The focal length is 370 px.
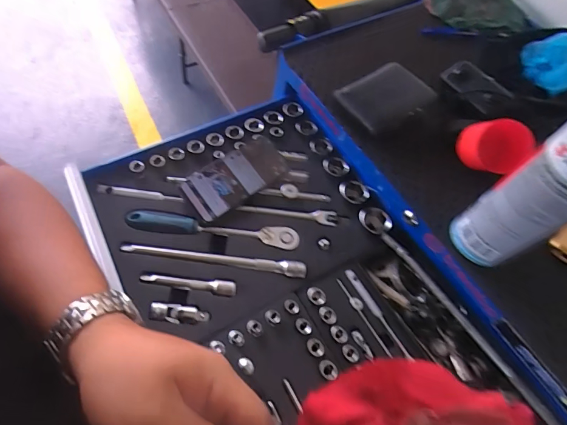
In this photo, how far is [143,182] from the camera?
1.778 ft

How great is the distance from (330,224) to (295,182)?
84mm

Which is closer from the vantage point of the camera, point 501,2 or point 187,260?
point 187,260

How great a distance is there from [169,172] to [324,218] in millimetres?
244

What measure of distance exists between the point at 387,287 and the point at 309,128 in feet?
0.915

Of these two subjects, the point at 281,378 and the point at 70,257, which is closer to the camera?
the point at 70,257

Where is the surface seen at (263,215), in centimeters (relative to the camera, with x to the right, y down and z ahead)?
(-3.2, 0.4, 55.0)

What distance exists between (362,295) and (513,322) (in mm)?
160

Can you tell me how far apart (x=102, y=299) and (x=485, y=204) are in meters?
0.381

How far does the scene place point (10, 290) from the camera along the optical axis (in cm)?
28.3

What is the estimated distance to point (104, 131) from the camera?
5.686 ft

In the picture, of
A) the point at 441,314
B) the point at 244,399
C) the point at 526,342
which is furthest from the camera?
the point at 441,314

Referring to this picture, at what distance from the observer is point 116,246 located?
0.496 meters

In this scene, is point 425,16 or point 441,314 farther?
point 425,16

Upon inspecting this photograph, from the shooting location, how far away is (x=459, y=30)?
0.625m

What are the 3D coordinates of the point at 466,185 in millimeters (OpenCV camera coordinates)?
(235, -38, 515)

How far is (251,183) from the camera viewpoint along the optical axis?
55.9cm

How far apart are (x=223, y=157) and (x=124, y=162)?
6.03 inches

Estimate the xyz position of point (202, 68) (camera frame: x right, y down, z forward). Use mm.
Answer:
(-410, -727, 1774)

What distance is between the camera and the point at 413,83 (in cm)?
50.8

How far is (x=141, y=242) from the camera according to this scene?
50.3 centimetres

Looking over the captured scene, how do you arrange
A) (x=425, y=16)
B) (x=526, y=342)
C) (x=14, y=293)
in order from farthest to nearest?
(x=425, y=16) → (x=526, y=342) → (x=14, y=293)

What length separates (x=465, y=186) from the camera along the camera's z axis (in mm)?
515
